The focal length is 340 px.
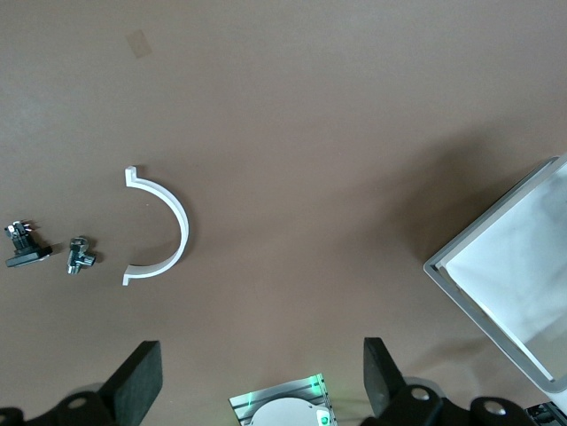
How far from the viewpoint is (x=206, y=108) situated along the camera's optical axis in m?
0.483

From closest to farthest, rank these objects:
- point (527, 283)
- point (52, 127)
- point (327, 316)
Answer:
1. point (52, 127)
2. point (527, 283)
3. point (327, 316)

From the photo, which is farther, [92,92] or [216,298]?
[216,298]

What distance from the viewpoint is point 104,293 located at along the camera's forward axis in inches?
22.43

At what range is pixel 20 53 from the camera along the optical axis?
1.434ft

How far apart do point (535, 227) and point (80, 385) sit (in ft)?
2.734

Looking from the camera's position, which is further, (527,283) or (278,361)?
(278,361)

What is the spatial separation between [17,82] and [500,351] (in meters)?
0.952

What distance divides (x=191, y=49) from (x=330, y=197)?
0.950 ft

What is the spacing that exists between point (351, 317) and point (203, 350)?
0.280 meters

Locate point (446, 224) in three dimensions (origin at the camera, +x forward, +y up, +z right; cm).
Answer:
(58.6, -1.2, 27.6)

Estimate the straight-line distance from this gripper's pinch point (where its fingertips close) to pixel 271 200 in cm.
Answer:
38.6

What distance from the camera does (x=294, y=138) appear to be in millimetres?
509

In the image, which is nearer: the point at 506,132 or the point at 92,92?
the point at 92,92

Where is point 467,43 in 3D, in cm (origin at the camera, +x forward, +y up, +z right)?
(48.5, 24.6, 25.8)

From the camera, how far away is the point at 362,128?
514mm

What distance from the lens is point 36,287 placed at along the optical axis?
554 millimetres

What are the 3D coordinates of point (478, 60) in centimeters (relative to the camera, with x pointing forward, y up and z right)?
(49.5, 22.7, 28.0)

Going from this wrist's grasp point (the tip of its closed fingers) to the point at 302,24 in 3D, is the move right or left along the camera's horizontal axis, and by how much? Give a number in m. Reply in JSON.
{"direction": "right", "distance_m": 0.032}

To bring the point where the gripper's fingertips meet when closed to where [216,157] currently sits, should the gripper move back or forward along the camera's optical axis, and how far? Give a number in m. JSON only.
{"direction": "forward", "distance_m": 0.344}

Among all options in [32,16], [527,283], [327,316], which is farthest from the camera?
[327,316]

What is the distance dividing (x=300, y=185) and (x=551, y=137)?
1.351 feet

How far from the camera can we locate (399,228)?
1.904 feet

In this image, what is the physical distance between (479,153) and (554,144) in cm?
12.6

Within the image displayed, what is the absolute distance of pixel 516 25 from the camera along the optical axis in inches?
18.99

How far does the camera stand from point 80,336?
0.595 metres

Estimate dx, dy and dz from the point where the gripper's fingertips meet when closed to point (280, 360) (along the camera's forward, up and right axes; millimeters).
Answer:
(493, -214, -1)
